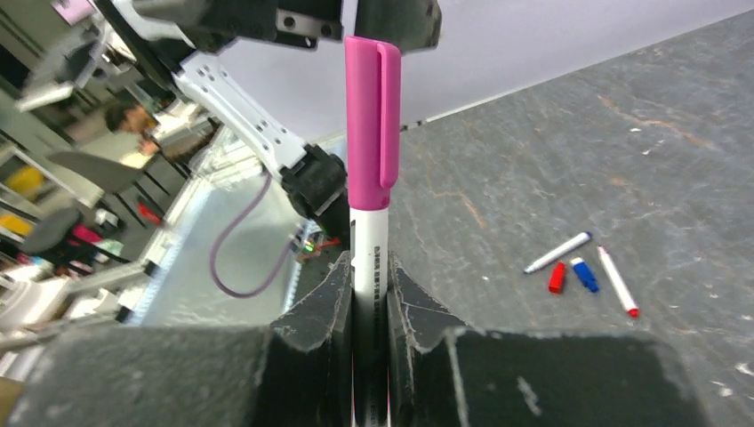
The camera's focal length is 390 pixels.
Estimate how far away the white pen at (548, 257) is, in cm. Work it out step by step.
Physical size ≈ 8.4 cm
Opposite edges: (524, 272), (590, 233)
Apparent size = √((590 − 524)² + (272 − 233)²) = 77 px
Distance from the camera = focal length × physical size ÷ apparent size = 390 × 8.4 ÷ 77 = 42.5 cm
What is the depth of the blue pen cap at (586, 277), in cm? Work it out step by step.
Physical size ≈ 3.9 cm
Opposite edges: (574, 259), (596, 291)
Apparent size = √((596 − 574)² + (291 − 259)²) = 39 px
Distance from the camera = focal length × physical size ÷ apparent size = 390 × 3.9 ÷ 39 = 39.0 cm
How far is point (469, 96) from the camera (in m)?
0.775
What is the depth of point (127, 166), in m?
2.556
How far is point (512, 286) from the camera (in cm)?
43.4
